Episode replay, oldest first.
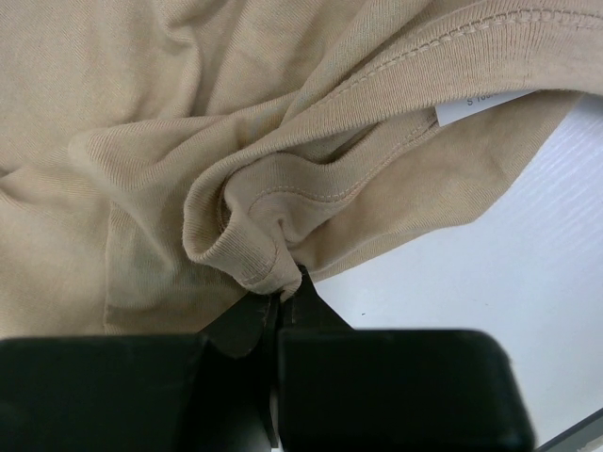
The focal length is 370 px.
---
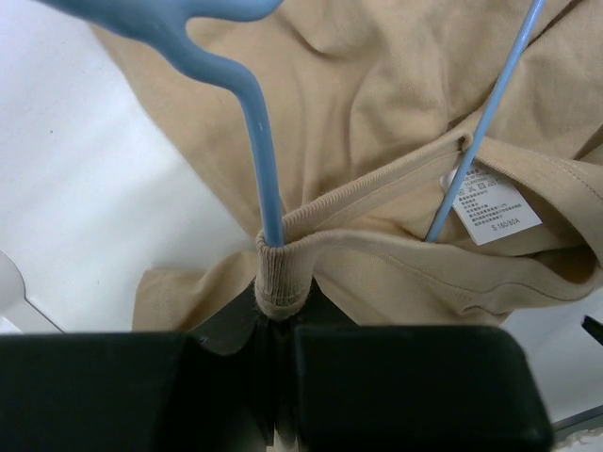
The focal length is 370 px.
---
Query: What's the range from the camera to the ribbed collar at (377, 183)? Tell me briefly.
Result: Roughly 13.7 centimeters.
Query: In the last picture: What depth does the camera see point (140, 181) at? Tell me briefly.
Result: Approximately 20.1 centimeters.
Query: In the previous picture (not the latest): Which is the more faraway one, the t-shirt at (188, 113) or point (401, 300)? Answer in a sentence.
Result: Point (401, 300) is the more distant one.
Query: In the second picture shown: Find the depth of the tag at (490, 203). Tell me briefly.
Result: 14.8 centimeters, roughly.
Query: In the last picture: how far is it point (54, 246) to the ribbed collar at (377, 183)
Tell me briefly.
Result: roughly 19.6 centimeters
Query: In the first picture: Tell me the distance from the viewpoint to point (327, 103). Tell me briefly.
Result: About 11.2 centimeters.
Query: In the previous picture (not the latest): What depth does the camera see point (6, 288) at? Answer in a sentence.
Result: I'd estimate 15.3 centimeters.
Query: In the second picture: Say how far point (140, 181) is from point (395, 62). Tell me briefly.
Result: Estimated: 14.3 centimeters.
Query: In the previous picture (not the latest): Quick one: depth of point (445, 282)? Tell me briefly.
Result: Approximately 16.8 centimeters.
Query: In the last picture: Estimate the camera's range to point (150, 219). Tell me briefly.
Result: About 20.8 centimeters.
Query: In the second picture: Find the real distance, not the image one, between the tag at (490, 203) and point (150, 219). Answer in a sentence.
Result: That's roughly 17.3 centimeters.
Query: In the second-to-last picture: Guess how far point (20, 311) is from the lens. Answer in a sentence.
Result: It's about 15.8 centimeters away.
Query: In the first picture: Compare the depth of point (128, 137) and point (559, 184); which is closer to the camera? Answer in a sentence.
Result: Point (128, 137) sits closer.
